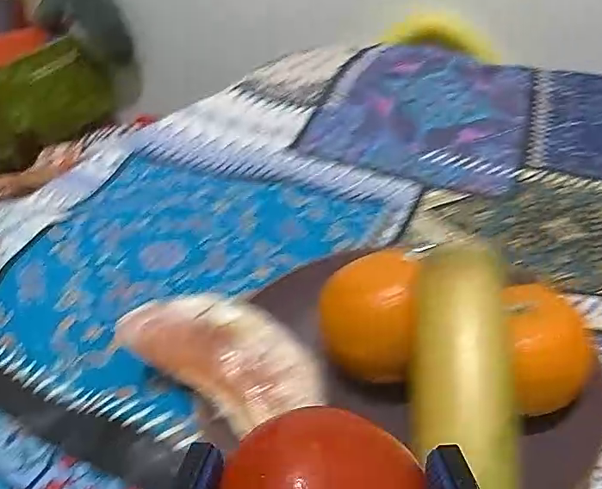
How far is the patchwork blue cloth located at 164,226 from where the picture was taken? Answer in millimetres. Close to 388 millimetres.
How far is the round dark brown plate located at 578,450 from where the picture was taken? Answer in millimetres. Close to 188 millimetres.
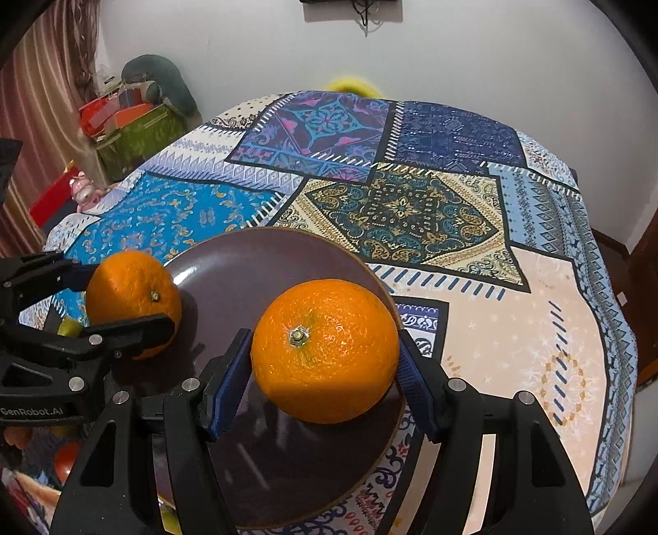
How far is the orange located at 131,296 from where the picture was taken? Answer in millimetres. Close to 107 millimetres.
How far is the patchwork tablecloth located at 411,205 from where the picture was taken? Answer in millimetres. Close to 250 millimetres.
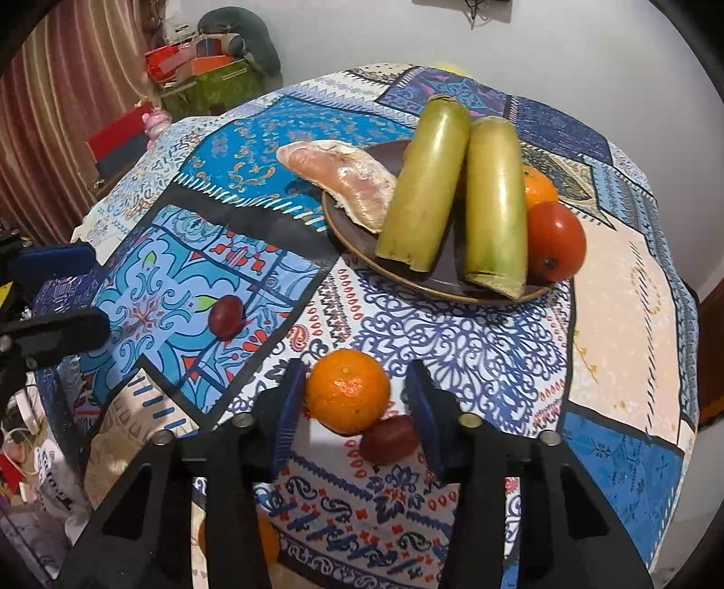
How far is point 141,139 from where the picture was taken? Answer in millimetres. Close to 620 millimetres.
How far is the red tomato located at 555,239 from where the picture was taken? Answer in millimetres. Close to 125 millimetres.
